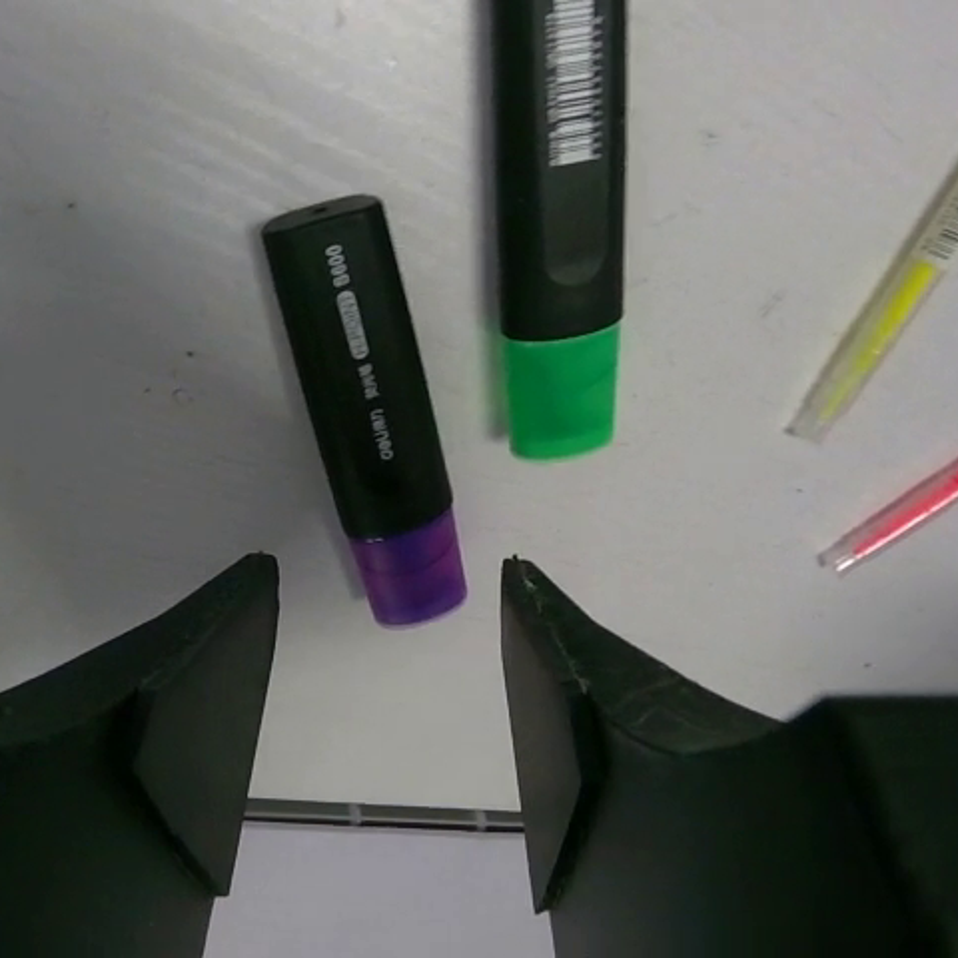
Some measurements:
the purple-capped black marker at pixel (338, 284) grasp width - 0.025 m
